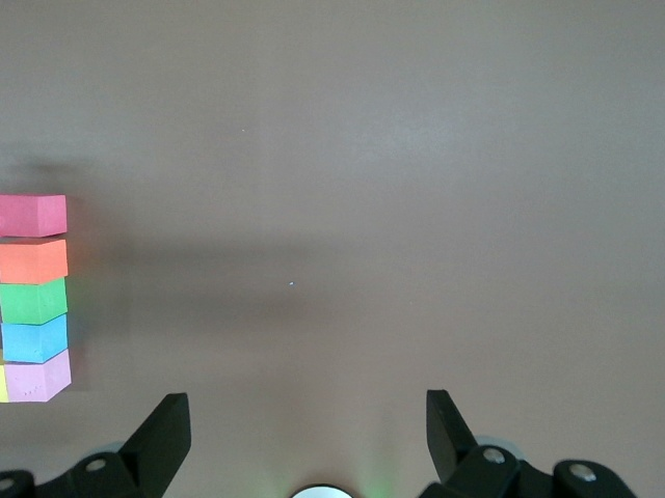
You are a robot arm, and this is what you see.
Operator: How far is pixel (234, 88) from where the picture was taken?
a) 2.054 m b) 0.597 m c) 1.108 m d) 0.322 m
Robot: b)
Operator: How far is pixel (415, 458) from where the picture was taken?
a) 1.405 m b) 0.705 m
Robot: b)
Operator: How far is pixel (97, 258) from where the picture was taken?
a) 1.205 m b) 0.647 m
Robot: b)
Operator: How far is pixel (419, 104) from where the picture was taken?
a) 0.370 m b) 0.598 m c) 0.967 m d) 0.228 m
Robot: b)
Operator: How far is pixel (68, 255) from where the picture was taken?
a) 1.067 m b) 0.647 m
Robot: b)
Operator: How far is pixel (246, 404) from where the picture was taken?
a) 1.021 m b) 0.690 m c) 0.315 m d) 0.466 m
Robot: b)
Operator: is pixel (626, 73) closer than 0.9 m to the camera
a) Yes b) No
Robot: a)
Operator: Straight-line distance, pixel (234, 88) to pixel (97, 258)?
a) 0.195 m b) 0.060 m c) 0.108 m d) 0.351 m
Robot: d)
